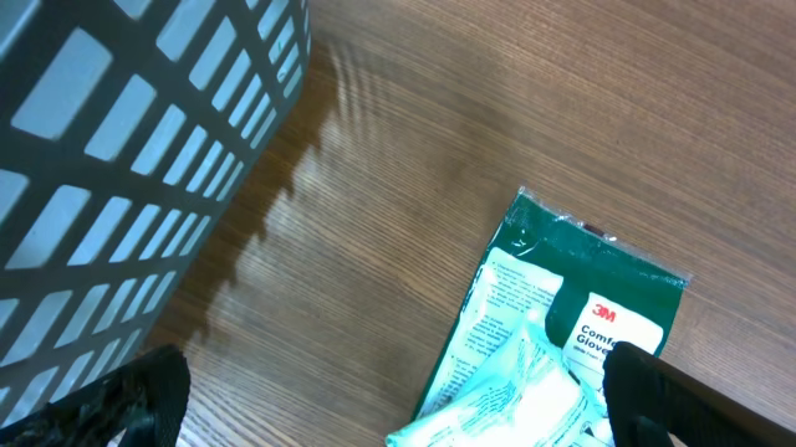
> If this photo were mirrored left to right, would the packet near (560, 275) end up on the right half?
no
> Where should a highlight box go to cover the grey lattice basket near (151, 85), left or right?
left
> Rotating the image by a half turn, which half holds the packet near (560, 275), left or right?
left
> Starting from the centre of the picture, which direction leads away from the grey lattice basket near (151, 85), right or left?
right
